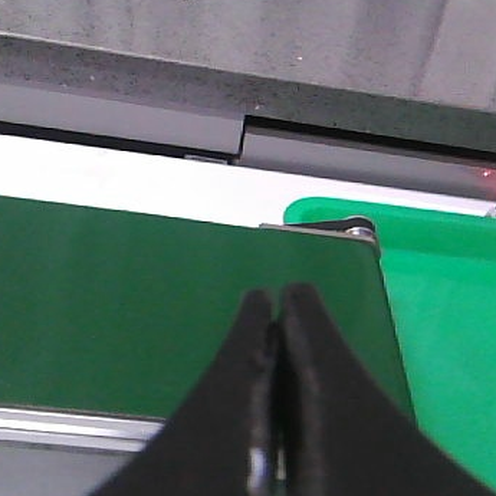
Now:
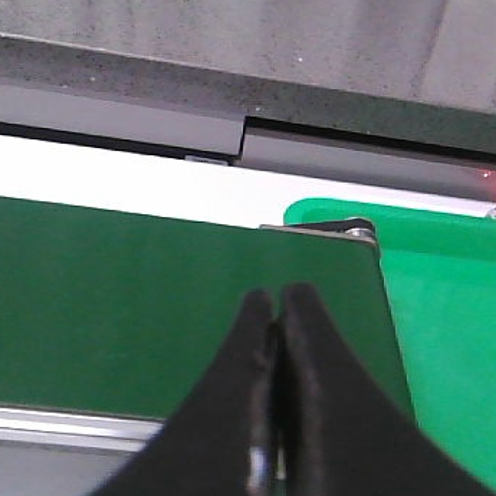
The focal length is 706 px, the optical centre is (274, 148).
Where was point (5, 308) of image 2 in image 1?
[4, 308]
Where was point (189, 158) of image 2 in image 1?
[188, 157]
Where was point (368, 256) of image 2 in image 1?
[369, 255]
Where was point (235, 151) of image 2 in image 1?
[235, 150]
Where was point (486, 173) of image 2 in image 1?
[487, 172]
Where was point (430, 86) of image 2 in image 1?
[430, 85]
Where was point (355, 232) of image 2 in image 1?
[355, 231]
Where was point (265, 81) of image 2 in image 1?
[265, 80]
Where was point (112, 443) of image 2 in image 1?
[113, 443]
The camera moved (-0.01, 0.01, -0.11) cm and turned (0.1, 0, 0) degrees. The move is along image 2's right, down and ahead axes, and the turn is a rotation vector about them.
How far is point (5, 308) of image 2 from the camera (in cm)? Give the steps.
Match in image 1: (4, 308)
Lens distortion: small
Without the rotation = (4, 308) rotated by (-0.1, 0, 0) degrees = (4, 309)
Disparity in x = 4 - 5 = -1 px, too small to triangulate
Depth by eye: about 35.1 cm
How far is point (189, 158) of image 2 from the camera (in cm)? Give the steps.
Match in image 1: (188, 157)
Lens distortion: small
Without the rotation = (188, 157) rotated by (-0.1, 0, 0) degrees = (188, 158)
Disparity in x = 188 - 189 = -1 px, too small to triangulate
Depth by eye: about 63.3 cm
